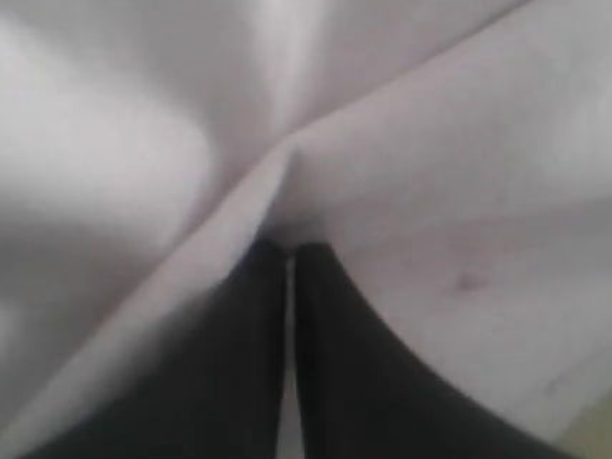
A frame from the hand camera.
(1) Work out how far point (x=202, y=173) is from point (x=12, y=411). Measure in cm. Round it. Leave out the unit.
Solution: 5
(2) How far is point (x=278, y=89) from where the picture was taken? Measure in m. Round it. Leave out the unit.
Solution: 0.12
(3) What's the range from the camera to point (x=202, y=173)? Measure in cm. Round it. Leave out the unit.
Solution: 12
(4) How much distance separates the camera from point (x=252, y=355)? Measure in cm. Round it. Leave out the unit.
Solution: 8
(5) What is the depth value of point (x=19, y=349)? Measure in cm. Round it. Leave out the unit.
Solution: 12
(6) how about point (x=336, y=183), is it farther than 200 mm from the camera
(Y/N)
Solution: N.
